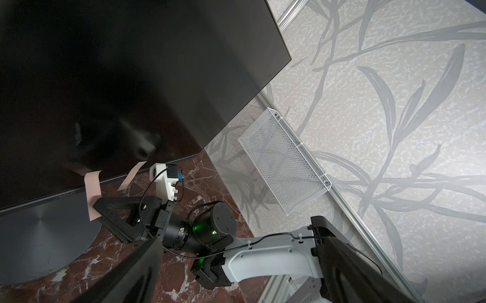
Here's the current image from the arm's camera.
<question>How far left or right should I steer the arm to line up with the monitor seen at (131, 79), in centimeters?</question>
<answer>10.8 centimeters to the left</answer>
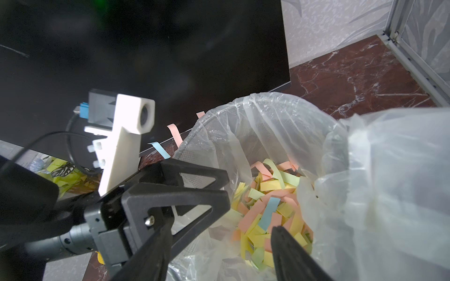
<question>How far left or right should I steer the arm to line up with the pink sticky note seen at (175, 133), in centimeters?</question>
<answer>11.4 centimeters to the left</answer>
